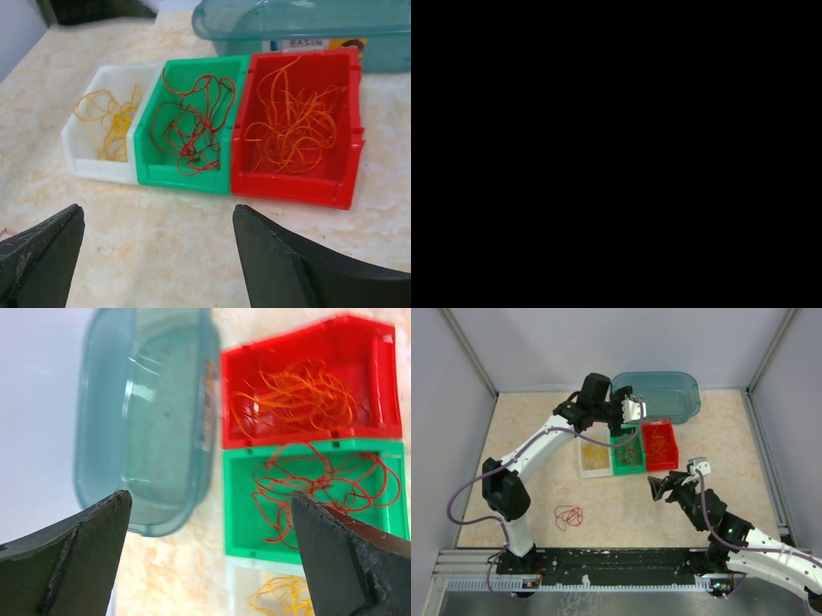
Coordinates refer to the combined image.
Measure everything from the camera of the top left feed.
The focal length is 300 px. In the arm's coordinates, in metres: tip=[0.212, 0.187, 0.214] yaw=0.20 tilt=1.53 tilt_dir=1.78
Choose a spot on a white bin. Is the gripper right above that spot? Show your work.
White bin: pixel (95, 170)
Spot straight below the gripper: (225, 306)
Error right in the picture ≈ -0.153 m
Error up in the picture ≈ 0.180 m
Picture right, in the arm's axes = (cos(yaw), sin(yaw)) = (cos(0.20), sin(0.20)) = (0.980, 0.199)
Picture up, in the arm's axes = (-sin(yaw), cos(yaw)) = (-0.199, 0.980)
Move = error right × picture right + error up × picture up = -0.153 × (0.980, 0.199) + 0.180 × (-0.199, 0.980) = (-0.186, 0.146) m
New position = tip + move = (0.212, 0.187) + (-0.186, 0.146) = (0.026, 0.333) m
Length of the move = √((-0.186)² + 0.146²) = 0.236 m
Lined up (within 0.02 m)? 0.236 ≥ 0.02, so no
